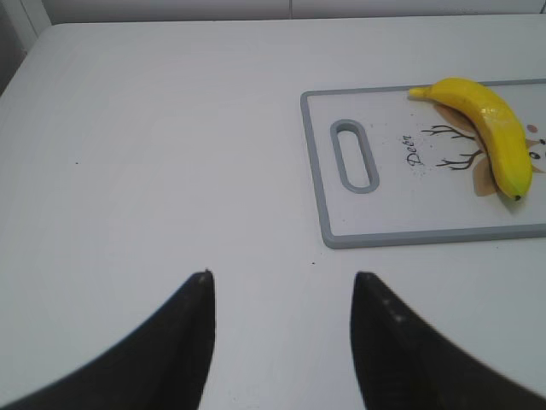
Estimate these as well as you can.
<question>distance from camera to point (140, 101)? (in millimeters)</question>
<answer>533 mm, roughly.</answer>
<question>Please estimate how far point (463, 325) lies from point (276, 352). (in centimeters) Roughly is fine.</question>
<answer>approx 15 cm</answer>
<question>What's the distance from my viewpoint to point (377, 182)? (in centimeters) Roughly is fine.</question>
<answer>Point (377, 182) sits about 43 cm away.</answer>
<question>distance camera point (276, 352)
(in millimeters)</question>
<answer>Looks like 330 mm.</answer>
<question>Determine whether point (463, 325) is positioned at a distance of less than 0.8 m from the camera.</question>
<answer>Yes.</answer>
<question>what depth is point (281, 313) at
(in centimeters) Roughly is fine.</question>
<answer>I'd say 35 cm.</answer>
